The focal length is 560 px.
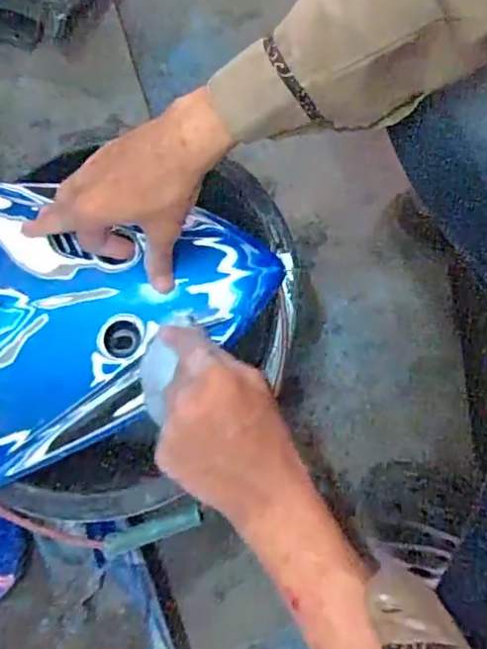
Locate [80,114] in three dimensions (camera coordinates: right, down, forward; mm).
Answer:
(-226, -299, 766)

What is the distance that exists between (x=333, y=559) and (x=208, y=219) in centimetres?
26.7

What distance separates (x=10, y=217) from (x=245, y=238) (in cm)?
20.5

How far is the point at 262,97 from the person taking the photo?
337 mm

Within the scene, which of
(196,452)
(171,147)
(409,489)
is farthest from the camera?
(409,489)

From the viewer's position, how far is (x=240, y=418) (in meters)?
0.413

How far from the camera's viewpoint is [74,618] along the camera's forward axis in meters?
0.743

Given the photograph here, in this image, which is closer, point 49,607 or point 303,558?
point 303,558

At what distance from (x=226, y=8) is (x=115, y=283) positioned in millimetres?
545

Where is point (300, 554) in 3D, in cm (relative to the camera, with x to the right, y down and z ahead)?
(3.9, 12.8, 38.1)

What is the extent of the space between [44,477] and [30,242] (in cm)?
18.6

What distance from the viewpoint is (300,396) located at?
0.741 meters

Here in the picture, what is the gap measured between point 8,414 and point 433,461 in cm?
46.3

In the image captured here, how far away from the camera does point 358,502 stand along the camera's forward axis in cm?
70.3

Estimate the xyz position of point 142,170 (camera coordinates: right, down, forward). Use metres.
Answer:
(-0.068, -0.108, 0.378)

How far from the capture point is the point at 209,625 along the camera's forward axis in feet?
2.437

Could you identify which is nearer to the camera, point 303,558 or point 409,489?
point 303,558

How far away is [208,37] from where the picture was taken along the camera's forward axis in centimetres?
79.7

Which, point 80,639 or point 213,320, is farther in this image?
point 80,639

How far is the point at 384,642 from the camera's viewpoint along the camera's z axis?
34.2 cm

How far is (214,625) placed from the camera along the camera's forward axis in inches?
29.33

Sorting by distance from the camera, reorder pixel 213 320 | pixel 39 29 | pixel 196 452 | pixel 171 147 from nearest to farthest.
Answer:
pixel 171 147 < pixel 196 452 < pixel 213 320 < pixel 39 29

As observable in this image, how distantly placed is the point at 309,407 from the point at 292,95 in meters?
0.471
